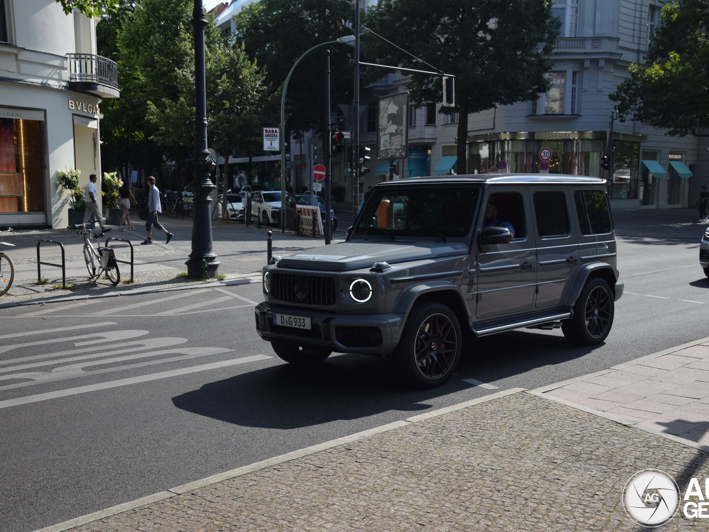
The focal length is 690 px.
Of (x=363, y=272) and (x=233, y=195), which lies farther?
(x=233, y=195)

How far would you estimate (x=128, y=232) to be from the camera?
24.2 meters

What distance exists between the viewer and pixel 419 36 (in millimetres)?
35813

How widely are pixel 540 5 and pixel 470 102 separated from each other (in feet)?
19.6

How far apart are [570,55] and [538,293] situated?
123 ft

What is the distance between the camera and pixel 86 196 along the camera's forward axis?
2162 cm

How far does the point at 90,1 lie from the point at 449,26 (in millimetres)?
25244

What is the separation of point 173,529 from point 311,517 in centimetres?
69

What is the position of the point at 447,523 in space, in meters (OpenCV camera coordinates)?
(0.47, 1.30, 3.49)

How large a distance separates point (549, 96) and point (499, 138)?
3.87 m

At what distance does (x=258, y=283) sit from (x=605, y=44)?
3447 centimetres

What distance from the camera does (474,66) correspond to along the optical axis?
112ft

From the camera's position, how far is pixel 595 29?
41.3 metres

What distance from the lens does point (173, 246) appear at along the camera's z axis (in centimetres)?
2007

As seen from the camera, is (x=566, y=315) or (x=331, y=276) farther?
(x=566, y=315)

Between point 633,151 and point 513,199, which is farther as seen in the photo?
point 633,151

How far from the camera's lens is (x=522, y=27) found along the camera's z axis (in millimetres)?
34644

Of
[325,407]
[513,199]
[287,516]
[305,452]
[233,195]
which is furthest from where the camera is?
[233,195]

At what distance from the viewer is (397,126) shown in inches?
962

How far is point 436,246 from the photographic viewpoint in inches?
250

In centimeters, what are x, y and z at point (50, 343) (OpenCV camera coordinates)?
(-361, 92, 830)

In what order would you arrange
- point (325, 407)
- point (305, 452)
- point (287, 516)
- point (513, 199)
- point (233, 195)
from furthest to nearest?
point (233, 195), point (513, 199), point (325, 407), point (305, 452), point (287, 516)

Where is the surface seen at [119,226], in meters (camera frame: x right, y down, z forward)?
(-7.61, -1.27, 22.55)
